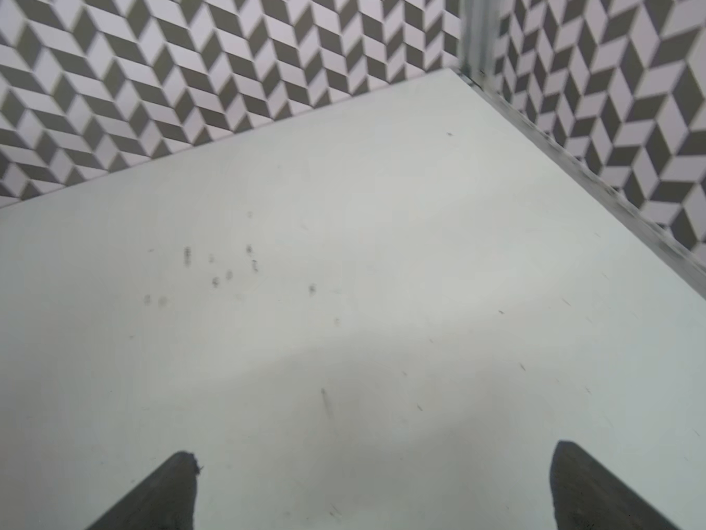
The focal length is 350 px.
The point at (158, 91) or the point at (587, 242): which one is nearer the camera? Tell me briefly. The point at (587, 242) is in front.
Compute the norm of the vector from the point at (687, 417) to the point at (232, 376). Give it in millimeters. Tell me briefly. I get 244 millimetres.
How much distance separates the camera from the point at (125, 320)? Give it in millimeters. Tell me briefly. About 260 millimetres.
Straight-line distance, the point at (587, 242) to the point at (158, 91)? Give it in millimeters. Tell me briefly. About 425 millimetres.
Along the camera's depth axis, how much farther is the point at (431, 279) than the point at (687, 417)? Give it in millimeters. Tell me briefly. Around 70 millimetres deeper.
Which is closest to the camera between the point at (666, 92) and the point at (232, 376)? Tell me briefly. the point at (232, 376)
